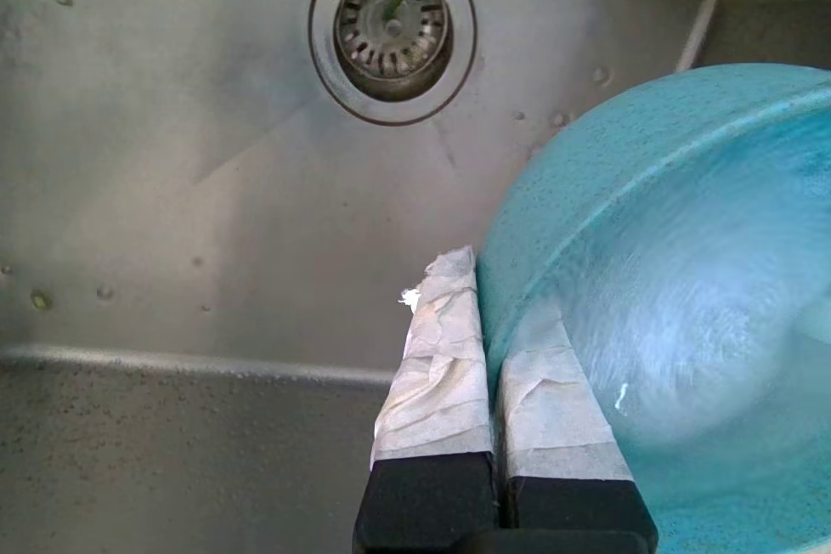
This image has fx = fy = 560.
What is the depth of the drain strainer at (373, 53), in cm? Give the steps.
Real size ~ 10.8 cm
Edges: (312, 53), (473, 53)
Size in pixels = 473 - 312 = 161 px
Distance = focal length * real size / size in pixels = 560 * 10.8 / 161 = 37.6 cm
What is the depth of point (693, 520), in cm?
14.1
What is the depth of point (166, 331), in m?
0.39
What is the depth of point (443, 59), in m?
0.37
